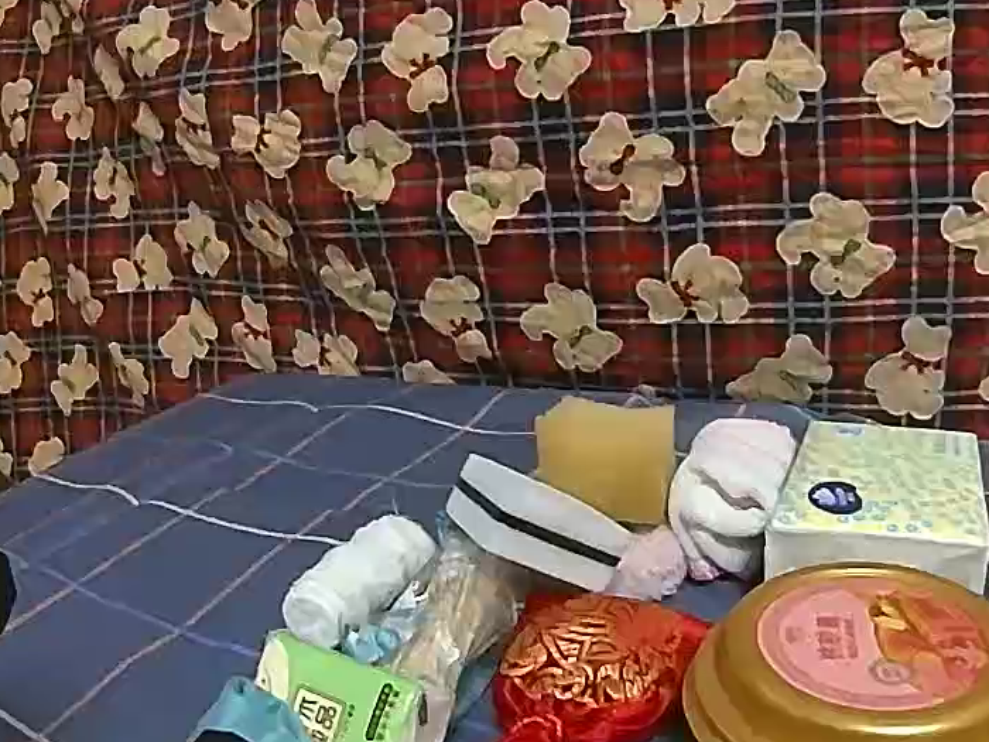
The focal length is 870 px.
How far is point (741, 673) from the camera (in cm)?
25.9
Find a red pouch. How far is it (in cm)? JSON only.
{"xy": [592, 660], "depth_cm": 29.8}
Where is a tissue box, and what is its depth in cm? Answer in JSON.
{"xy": [878, 506], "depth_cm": 35.6}
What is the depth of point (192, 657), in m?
0.345
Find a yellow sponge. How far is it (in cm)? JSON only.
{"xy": [602, 457], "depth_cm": 37.6}
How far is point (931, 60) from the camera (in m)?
0.469
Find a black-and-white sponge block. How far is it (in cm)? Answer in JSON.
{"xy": [539, 525], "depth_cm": 32.5}
